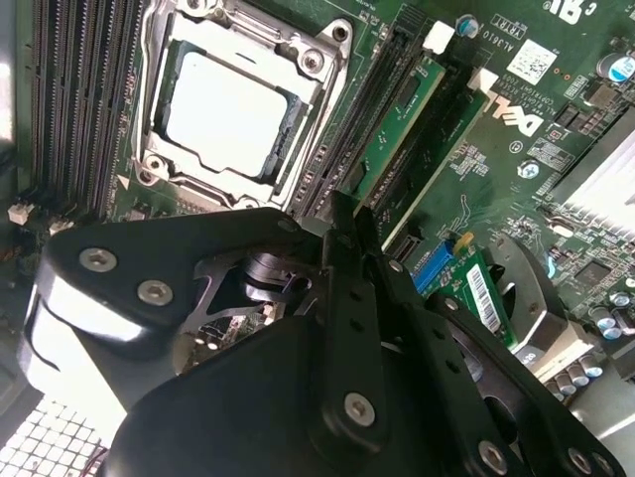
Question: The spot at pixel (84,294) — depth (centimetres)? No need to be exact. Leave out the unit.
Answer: 7

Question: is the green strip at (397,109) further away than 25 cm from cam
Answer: no

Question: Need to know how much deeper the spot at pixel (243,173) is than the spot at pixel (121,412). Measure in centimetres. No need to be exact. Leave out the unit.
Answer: 11

